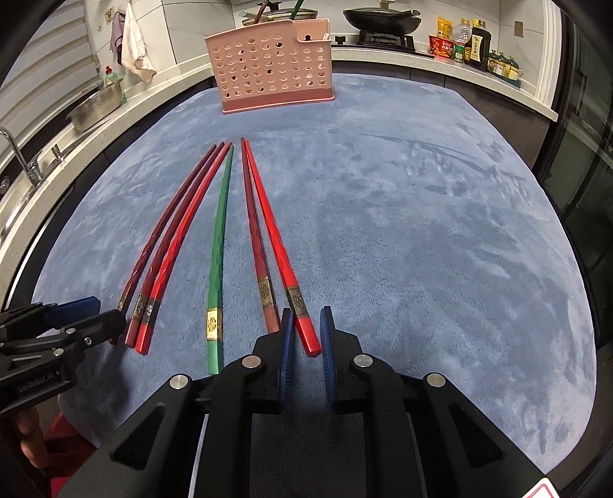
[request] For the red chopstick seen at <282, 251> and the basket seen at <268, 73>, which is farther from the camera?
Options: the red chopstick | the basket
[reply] the basket
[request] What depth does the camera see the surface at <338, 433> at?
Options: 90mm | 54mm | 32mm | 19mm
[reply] 90mm
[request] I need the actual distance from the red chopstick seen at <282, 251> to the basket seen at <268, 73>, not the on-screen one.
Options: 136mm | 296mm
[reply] 296mm
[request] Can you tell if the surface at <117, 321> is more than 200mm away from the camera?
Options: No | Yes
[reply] No
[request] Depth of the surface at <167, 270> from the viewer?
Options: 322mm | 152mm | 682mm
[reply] 152mm
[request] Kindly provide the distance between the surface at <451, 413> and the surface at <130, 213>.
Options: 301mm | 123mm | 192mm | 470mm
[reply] 301mm
